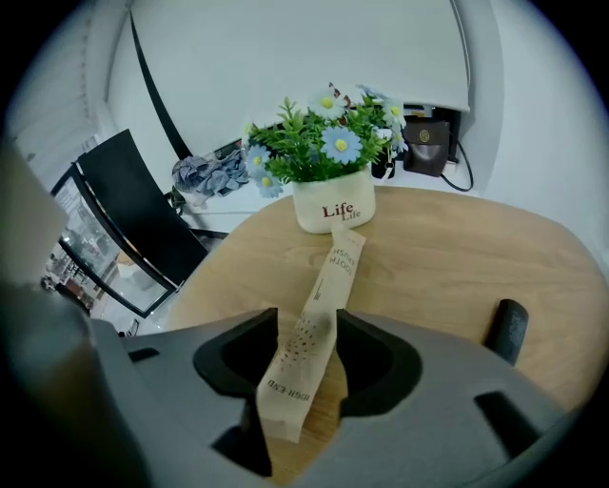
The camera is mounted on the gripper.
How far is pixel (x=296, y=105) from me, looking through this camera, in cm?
43.6
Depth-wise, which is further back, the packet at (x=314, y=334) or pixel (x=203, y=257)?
pixel (x=203, y=257)
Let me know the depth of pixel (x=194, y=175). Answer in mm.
670
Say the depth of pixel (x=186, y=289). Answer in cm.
19.3
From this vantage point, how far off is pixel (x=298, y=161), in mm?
140
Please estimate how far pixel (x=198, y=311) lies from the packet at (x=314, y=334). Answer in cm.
16.6
